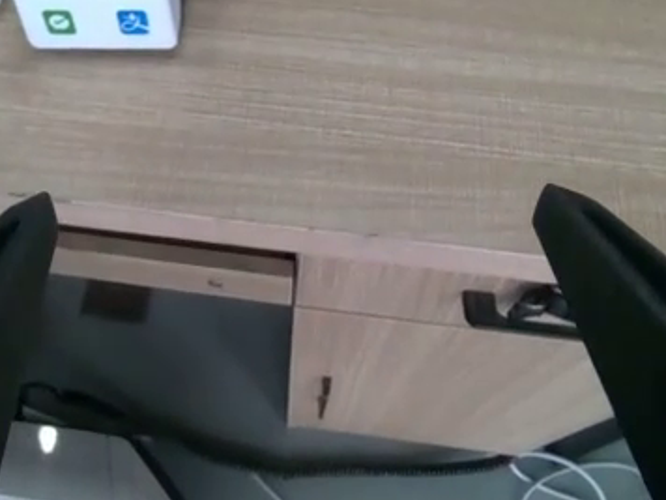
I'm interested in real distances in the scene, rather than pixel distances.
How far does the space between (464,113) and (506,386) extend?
12.93 inches

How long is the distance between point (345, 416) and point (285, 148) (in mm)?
528

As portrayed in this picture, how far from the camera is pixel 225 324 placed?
1.021 meters

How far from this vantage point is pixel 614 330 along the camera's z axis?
10.6 cm

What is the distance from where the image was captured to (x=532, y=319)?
0.427 m

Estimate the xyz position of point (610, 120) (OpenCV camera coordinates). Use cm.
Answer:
(16.6, -7.9, 39.5)

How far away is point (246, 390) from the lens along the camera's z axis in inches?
38.64

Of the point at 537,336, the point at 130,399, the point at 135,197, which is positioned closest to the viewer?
the point at 135,197

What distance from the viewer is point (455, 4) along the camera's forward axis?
16.85 inches

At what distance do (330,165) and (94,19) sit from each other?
17.1cm

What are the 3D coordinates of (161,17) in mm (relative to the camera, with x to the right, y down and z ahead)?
(-104, -142, 359)

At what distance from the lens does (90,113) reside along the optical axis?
0.355 metres

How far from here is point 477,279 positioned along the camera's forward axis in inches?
15.91

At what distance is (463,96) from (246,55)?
139 mm

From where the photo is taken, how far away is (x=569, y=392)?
2.020 feet

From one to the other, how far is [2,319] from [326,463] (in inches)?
37.00

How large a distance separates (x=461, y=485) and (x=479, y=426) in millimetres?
261

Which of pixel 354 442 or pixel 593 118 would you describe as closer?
pixel 593 118

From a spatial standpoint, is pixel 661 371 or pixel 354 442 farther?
pixel 354 442

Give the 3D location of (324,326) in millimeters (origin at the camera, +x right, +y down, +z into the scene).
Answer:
(-9, 64, 515)

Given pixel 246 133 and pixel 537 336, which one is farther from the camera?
pixel 537 336

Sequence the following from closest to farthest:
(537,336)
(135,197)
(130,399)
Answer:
(135,197), (537,336), (130,399)

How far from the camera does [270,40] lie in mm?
396
